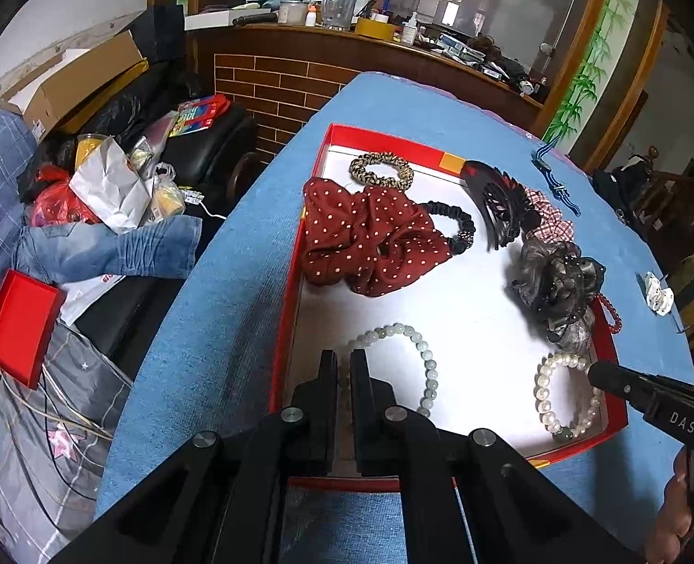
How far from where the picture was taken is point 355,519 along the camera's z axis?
3.93 inches

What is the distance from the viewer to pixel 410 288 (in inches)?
6.80

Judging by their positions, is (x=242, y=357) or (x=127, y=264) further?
(x=127, y=264)

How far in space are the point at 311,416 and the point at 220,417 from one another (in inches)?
2.57

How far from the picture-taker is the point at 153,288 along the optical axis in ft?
1.744

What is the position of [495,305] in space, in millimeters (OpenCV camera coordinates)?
(105, 16, 182)

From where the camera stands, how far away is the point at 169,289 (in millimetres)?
575

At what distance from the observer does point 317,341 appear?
14.2cm

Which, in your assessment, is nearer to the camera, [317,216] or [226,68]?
[317,216]

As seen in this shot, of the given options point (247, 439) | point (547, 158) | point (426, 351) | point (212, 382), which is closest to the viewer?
point (247, 439)

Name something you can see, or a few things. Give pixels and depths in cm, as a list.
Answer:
- red tray (283, 318): 12.2 cm

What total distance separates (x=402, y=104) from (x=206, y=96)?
77.3 cm

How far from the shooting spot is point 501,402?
142mm

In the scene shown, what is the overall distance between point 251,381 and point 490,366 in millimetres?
139

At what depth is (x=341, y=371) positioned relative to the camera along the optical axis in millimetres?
136

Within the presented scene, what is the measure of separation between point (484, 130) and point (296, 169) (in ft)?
1.354

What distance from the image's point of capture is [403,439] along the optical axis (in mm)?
70

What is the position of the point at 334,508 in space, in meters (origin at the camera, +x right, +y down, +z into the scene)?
(-0.006, 0.106, 0.102)
